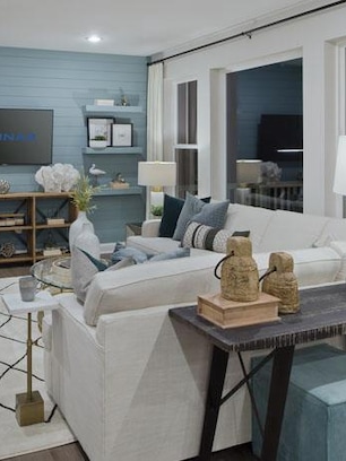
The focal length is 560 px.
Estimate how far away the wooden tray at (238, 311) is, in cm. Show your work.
Endpoints: (197, 312), (278, 310)
Actual size: about 29.6 cm
Size in the image = sqrt((278 - 197)^2 + (312 - 310)^2) = 81 px
Depth = focal length * actual size / size in the image = 560 * 29.6 / 81 = 204.6 cm
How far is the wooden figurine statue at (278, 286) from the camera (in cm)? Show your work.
Endpoints: (276, 252), (283, 314)
Actual size: about 24.1 cm
Size in the image = sqrt((283 - 276)^2 + (314 - 252)^2) = 62 px
Depth = focal length * actual size / size in the image = 560 * 24.1 / 62 = 217.7 cm
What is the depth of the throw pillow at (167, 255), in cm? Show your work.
Endpoints: (149, 259), (190, 253)
Actual size: about 20.4 cm
Size in the image = sqrt((190 - 149)^2 + (259 - 253)^2) = 41 px
Depth = focal length * actual size / size in the image = 560 * 20.4 / 41 = 278.6 cm
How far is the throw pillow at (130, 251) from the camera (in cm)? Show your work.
Endpoints: (111, 254), (149, 257)
Actual size: about 20.0 cm
Size in the image = sqrt((149 - 111)^2 + (257 - 254)^2) = 38 px
Depth = focal length * actual size / size in the image = 560 * 20.0 / 38 = 294.7 cm
